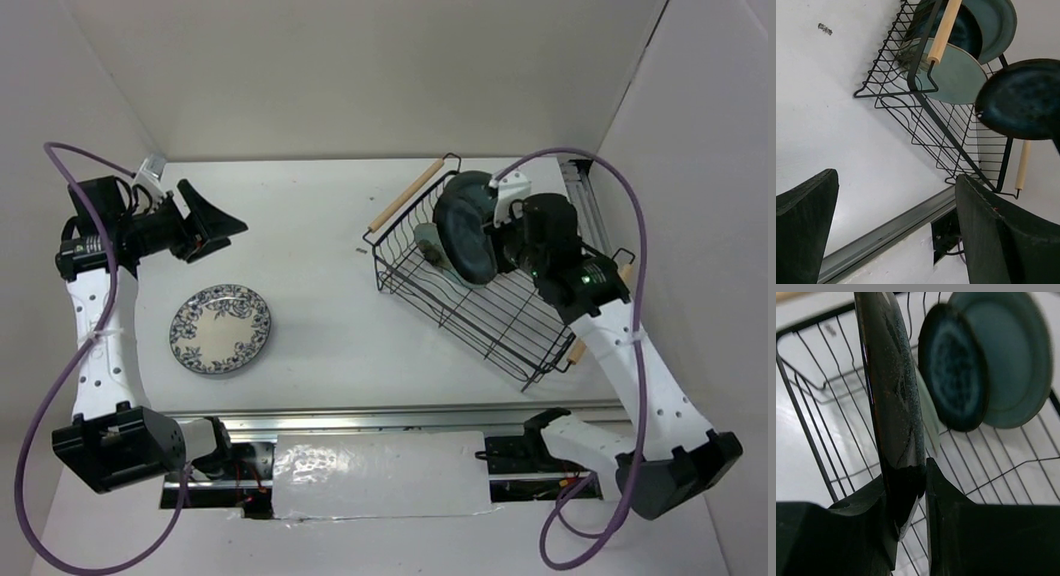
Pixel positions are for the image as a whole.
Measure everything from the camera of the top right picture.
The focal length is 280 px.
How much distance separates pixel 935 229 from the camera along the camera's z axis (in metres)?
0.727

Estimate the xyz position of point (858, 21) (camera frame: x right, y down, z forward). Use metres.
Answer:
(-0.113, -0.230, 0.525)

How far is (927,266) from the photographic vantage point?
2.319ft

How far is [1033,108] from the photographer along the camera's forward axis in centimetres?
49.3

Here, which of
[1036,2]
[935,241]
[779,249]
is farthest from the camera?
[1036,2]

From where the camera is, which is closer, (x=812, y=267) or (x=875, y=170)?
(x=812, y=267)

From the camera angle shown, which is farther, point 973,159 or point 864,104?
point 973,159

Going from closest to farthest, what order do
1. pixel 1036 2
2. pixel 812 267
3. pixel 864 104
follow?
pixel 812 267 < pixel 864 104 < pixel 1036 2

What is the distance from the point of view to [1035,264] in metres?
0.056

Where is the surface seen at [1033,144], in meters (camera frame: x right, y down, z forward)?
(0.374, 0.009, 0.916)

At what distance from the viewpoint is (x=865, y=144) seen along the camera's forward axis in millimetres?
540

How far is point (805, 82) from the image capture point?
1.428 feet

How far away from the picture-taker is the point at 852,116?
51.4 centimetres

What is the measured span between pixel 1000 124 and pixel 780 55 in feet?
1.295

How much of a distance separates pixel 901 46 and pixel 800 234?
20.61 inches

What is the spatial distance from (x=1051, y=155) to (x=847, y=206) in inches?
26.55

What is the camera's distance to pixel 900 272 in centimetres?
61.8

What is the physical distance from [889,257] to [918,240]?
102 mm

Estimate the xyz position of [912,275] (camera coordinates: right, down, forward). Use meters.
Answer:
(-0.014, 0.319, 0.656)

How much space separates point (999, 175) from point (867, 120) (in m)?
0.377

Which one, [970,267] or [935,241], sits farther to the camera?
[935,241]

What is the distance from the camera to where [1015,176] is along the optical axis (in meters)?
0.766

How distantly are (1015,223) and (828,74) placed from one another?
453mm
